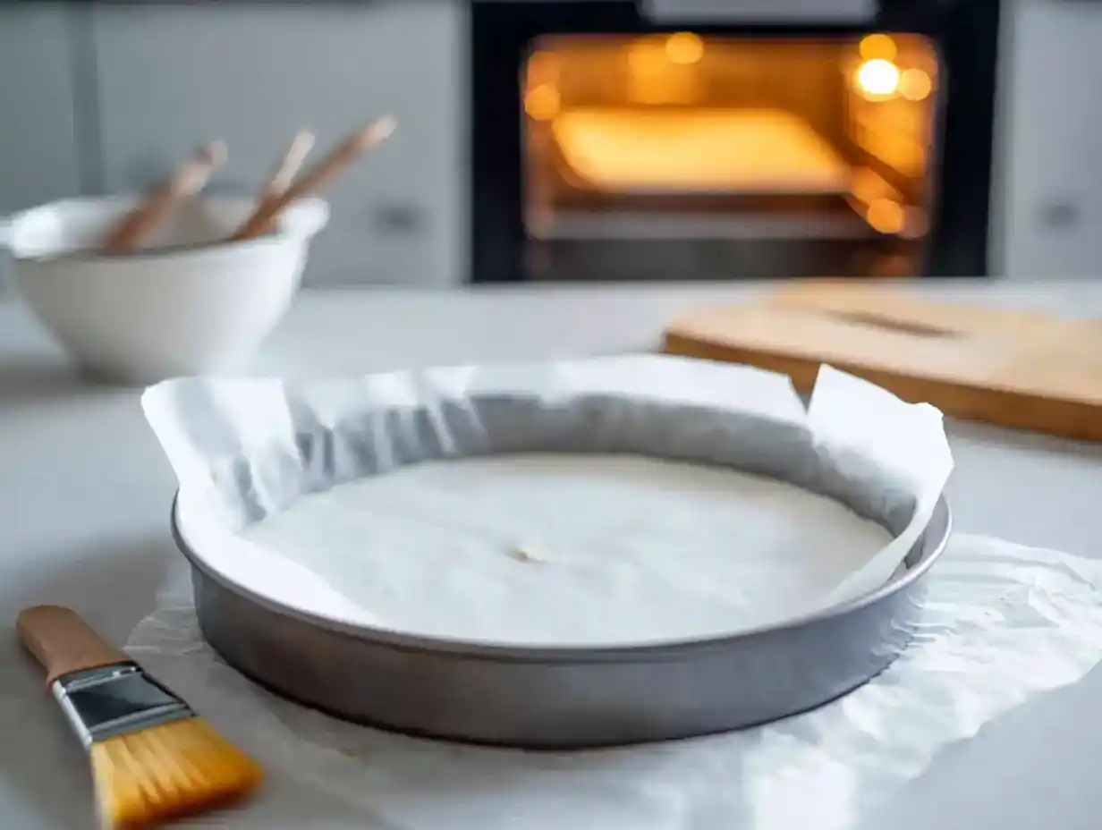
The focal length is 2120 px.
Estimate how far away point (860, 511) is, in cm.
79.6
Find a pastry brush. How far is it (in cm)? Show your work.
Pixel: (132, 729)
Edges: (22, 612), (209, 808)
Apparent size = √((209 − 22)² + (808 − 612)²) = 271 px
Actual size ≈ 8.0 cm
Distance from the camera = focal length × actual size ÷ apparent size = 2120 × 8.0 ÷ 271 = 62.6 cm
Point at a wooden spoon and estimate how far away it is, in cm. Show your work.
Pixel: (317, 175)
Edges: (233, 240), (391, 118)
Apparent size = √((391 − 233)² + (240 − 118)²) = 200 px
Actual size ≈ 9.3 cm
Distance from the camera = focal length × actual size ÷ apparent size = 2120 × 9.3 ÷ 200 = 98.6 cm
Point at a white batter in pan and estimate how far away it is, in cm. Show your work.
Pixel: (571, 546)
Edges: (245, 534), (875, 551)
Apparent size = √((875 − 245)² + (551 − 534)²) = 630 px
Actual size ≈ 22.8 cm
Distance from the camera = focal length × actual size ÷ apparent size = 2120 × 22.8 ÷ 630 = 76.7 cm
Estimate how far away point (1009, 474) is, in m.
0.88
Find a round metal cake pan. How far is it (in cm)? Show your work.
Pixel: (563, 678)
Edges: (227, 662), (905, 645)
Apparent size = √((905 − 227)² + (662 − 645)²) = 678 px
Actual size ≈ 20.5 cm
Distance from the camera = focal length × actual size ÷ apparent size = 2120 × 20.5 ÷ 678 = 64.1 cm
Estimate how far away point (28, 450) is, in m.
0.92
